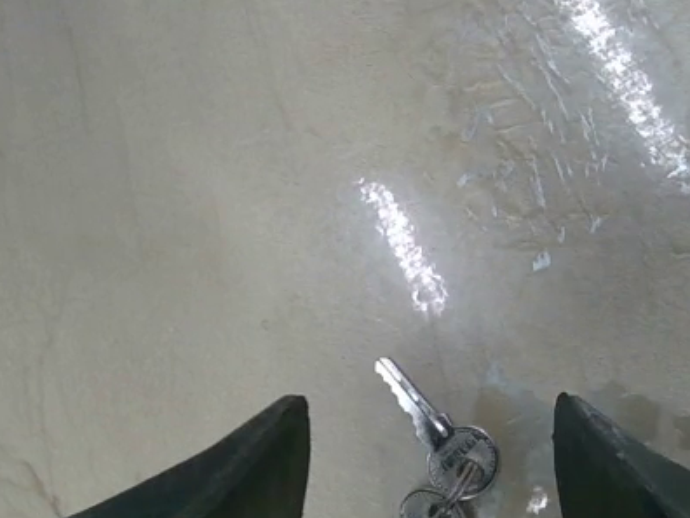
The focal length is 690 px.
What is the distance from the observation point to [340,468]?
0.629 ft

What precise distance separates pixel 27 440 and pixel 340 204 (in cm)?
14.8

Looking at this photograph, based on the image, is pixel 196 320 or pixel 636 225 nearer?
pixel 636 225

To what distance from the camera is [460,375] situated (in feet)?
0.580

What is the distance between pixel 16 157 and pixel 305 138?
0.395ft

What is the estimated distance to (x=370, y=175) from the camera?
195mm

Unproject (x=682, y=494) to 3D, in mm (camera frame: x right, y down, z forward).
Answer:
(44, 30, 82)

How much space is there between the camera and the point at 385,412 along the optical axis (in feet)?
0.612

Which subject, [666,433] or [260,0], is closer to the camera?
[666,433]

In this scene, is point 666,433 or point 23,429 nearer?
point 666,433

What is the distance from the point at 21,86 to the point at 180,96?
72 millimetres

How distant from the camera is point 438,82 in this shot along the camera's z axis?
187mm

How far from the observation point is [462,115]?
0.183 meters

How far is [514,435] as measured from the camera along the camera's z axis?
0.168 m

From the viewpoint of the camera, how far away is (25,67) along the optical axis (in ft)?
0.869

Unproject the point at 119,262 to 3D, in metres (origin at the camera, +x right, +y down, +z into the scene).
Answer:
(-0.073, 0.002, 0.237)

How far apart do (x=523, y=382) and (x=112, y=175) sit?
15.3 centimetres
